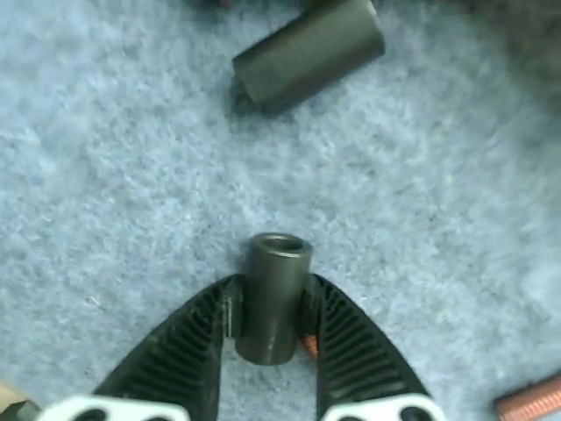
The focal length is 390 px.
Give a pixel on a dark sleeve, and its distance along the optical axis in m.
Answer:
[278, 260], 0.103 m

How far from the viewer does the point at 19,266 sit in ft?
0.404

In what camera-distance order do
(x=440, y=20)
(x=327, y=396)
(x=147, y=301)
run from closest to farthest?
1. (x=327, y=396)
2. (x=440, y=20)
3. (x=147, y=301)

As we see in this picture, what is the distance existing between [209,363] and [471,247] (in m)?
0.079

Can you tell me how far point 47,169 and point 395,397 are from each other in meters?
0.110

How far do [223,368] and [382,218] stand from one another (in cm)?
7.0

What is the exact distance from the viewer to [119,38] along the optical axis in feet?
0.349

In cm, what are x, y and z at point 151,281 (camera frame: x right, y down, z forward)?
(-4.3, 2.2, 12.2)

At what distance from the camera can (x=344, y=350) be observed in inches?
3.57

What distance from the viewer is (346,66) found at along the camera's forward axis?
0.094 meters

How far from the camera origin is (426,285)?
119mm

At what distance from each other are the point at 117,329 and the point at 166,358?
4.9 centimetres

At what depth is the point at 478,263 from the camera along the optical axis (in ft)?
0.382

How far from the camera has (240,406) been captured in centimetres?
13.1

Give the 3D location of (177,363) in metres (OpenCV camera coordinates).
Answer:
(-0.025, 0.033, 0.086)

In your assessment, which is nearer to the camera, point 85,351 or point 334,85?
point 334,85

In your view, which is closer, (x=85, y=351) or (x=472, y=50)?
(x=472, y=50)

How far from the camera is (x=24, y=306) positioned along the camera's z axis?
0.414 ft
